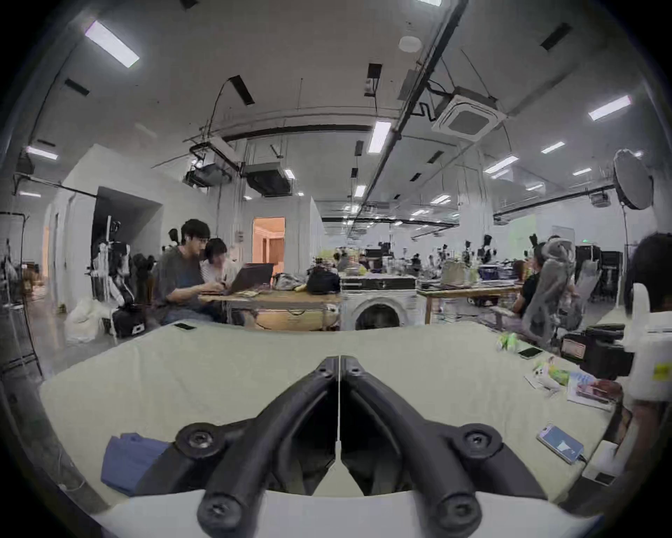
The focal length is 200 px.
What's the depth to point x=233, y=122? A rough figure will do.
Looks like 4.21 metres.
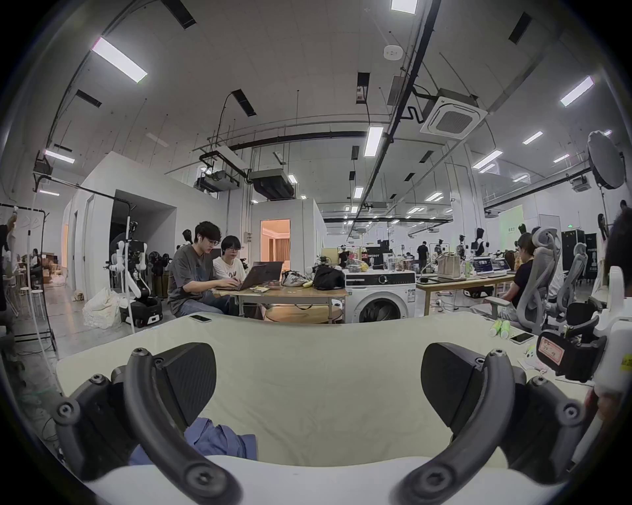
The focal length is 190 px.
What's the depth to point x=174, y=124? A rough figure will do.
Looks like 3.81 metres.
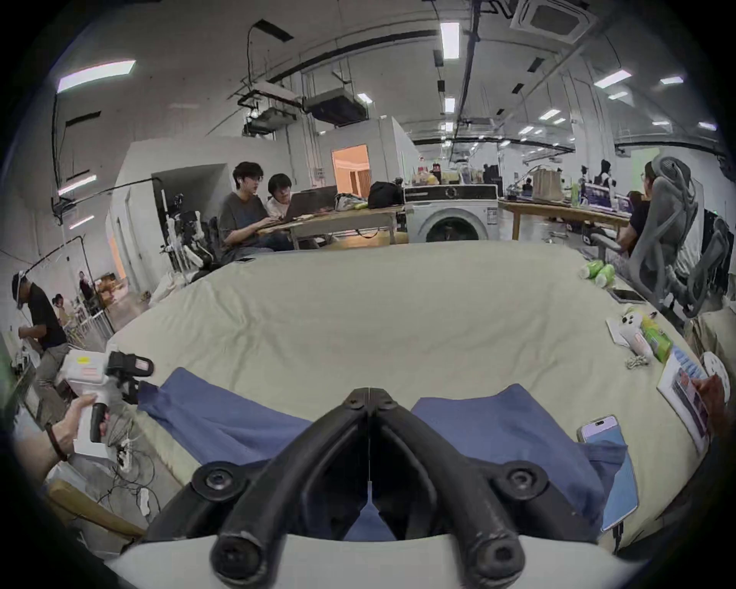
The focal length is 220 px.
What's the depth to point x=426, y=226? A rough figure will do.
Looks like 1.29 metres.
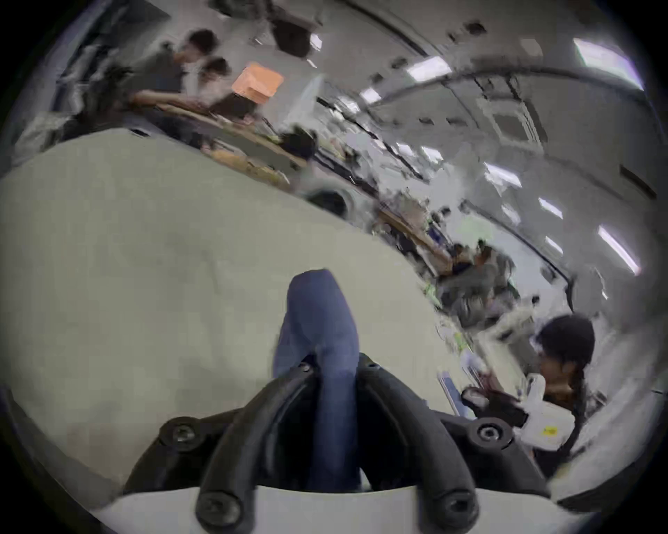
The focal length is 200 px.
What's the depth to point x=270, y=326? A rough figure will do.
Looks like 0.31 metres.
